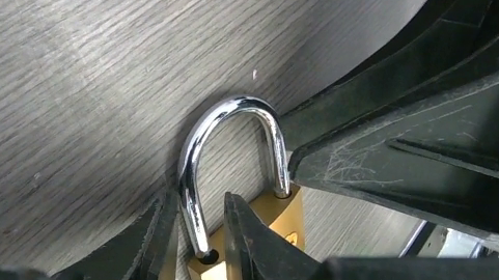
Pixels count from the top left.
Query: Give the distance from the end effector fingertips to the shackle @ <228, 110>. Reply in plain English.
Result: The shackle @ <228, 110> is located 1.4 inches from the end effector's fingertips.
